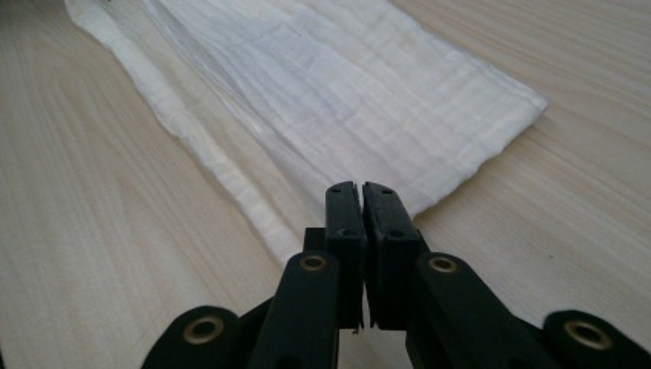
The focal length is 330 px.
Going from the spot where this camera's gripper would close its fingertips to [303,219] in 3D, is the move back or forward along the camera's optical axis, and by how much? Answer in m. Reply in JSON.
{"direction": "forward", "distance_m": 0.028}

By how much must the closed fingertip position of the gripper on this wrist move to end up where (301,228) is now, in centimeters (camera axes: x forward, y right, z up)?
(2.6, -1.8, -1.2)

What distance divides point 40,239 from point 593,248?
0.234 metres

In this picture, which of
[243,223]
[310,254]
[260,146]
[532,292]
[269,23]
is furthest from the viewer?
[269,23]

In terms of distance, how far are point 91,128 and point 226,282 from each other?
0.127 m

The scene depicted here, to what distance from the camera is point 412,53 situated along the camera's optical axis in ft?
0.624

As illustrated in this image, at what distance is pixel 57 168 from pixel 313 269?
0.176 m

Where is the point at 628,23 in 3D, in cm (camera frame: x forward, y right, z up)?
(18.5, 16.9, 8.9)

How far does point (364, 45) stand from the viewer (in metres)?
0.198

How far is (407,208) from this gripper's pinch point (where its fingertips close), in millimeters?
28

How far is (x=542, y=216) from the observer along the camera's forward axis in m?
0.134

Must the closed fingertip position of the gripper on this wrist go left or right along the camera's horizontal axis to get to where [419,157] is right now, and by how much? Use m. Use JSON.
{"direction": "right", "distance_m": 0.033}

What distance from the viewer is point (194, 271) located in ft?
0.448

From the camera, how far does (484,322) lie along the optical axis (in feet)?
0.170

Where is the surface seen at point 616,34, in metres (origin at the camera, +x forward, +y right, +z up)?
(0.182, 0.159, 0.082)

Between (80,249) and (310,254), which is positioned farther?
(80,249)

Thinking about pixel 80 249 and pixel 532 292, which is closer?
pixel 532 292

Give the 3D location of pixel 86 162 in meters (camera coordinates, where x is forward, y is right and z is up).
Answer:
(0.173, -0.124, 0.011)

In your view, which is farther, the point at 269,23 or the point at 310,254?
the point at 269,23

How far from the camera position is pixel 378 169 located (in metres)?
0.148

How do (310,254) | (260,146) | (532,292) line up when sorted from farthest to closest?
(260,146) → (532,292) → (310,254)

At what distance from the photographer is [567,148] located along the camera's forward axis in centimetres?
14.9

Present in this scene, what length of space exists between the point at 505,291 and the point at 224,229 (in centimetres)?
11.4

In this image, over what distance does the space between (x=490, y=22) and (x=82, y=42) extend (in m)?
0.269

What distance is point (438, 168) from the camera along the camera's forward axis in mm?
141

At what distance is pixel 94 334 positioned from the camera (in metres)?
0.127

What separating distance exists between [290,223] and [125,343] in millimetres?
77
